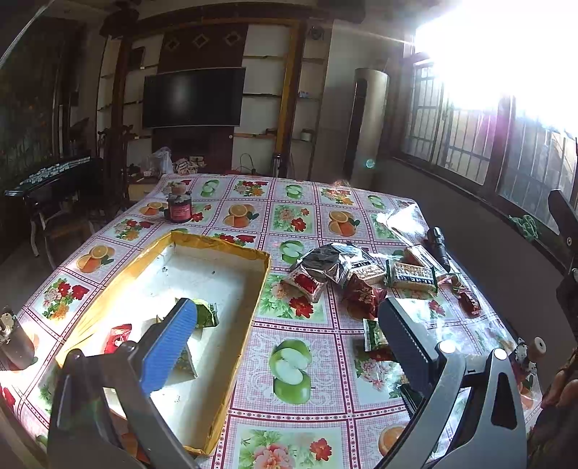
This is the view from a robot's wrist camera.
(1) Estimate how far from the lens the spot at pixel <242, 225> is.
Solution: roughly 19.4 inches
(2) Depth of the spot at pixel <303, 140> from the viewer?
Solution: roughly 86.8 inches
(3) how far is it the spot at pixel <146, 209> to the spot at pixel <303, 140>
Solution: roughly 80.2 inches
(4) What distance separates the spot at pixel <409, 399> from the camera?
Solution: roughly 6.8 inches
